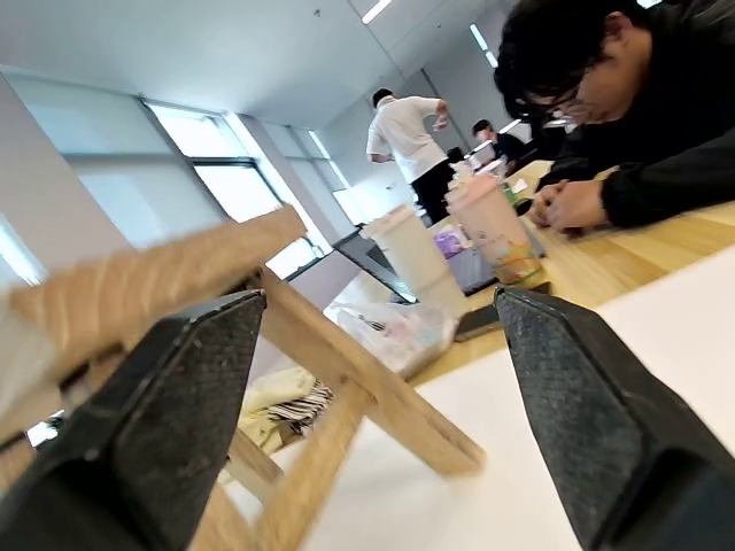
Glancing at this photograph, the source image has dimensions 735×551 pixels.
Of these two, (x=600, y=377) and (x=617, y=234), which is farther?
(x=617, y=234)

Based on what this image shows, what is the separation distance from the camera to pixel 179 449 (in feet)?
0.208

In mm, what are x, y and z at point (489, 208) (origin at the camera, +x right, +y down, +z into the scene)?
(175, -120, 522)

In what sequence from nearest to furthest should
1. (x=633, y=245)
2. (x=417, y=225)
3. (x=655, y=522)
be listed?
(x=655, y=522) → (x=633, y=245) → (x=417, y=225)

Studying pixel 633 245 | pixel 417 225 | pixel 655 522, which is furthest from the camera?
pixel 417 225

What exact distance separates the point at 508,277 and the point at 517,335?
47.5 cm

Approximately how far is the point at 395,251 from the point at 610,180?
1.064 ft

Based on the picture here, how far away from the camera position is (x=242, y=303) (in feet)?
0.284

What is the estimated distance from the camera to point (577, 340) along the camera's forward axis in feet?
0.207

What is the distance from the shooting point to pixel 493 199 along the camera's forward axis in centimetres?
52.6

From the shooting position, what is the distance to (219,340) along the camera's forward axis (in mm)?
74

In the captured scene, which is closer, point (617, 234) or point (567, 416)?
point (567, 416)

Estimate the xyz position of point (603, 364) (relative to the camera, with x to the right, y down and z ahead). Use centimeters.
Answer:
(3.9, 1.3, 5.8)

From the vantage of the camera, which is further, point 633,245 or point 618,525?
point 633,245

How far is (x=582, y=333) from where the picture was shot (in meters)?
0.064

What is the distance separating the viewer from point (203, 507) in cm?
7.3

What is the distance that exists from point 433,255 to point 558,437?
53.3cm

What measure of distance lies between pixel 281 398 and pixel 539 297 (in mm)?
558

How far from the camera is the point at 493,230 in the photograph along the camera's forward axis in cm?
52.2

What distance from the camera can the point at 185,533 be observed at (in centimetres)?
6.8

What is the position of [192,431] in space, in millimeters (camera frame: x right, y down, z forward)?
(-34, 27, 66)

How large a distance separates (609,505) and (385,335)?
463 millimetres

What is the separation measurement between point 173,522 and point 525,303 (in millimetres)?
84
